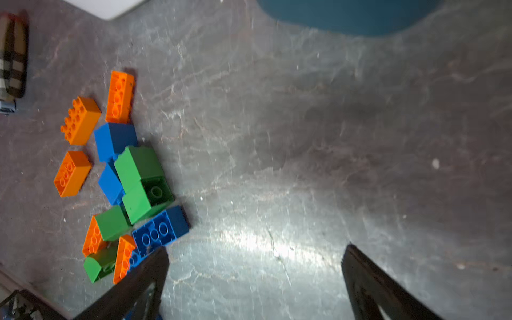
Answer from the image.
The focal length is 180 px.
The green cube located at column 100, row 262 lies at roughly 23.0 cm from the camera.
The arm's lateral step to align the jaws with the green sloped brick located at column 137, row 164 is 12.6 cm left.
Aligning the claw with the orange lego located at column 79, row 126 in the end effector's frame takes 25.2 cm left and 0.5 cm up.
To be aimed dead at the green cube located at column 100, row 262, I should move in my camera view down.
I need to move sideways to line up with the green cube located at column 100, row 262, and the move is 19.3 cm left.
